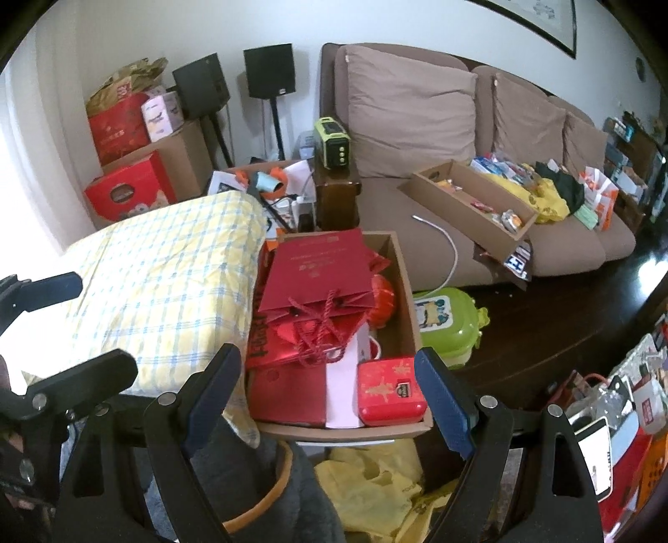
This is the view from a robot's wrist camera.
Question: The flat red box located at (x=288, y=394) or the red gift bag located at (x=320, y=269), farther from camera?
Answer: The red gift bag is deeper.

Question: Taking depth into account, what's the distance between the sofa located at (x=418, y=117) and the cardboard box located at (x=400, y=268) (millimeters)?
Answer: Looks like 633 mm.

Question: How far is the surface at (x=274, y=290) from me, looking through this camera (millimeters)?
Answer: 335 mm.

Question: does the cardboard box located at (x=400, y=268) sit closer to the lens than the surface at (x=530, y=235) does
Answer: Yes.

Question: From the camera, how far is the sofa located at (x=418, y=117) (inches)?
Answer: Roughly 28.5 in.

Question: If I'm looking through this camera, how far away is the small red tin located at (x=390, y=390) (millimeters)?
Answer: 255 mm from the camera.

